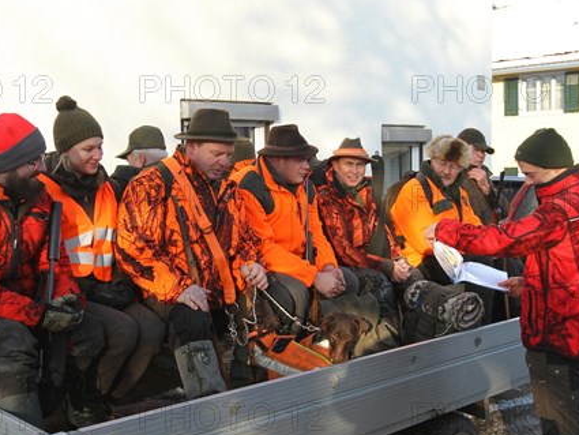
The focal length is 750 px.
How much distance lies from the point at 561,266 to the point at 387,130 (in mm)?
6791

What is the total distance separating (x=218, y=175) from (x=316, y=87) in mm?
5590

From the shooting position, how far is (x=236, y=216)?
403 centimetres

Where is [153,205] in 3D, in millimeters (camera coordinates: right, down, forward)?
(-676, -61, 3693)

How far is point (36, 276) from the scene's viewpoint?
351 centimetres

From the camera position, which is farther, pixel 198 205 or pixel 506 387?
pixel 506 387

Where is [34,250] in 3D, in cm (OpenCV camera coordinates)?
(-118, 15, 343)

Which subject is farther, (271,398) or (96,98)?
(96,98)

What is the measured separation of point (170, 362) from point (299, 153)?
1.42m

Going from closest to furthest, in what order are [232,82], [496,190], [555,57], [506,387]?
1. [506,387]
2. [496,190]
3. [232,82]
4. [555,57]

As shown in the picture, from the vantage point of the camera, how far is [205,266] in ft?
12.6

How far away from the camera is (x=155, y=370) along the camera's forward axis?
13.4ft

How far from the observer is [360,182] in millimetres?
5204

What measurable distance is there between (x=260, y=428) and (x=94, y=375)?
3.47 ft

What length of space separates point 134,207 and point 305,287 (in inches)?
44.6

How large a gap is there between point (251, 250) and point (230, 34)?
4.74m

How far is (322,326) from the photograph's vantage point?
3933 mm

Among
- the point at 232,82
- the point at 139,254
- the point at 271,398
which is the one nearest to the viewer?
the point at 271,398

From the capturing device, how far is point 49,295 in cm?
330

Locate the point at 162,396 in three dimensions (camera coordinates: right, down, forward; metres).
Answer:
(-0.64, 0.91, 3.76)

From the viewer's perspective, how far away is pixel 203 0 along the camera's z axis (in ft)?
26.1

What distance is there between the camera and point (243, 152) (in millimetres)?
5863
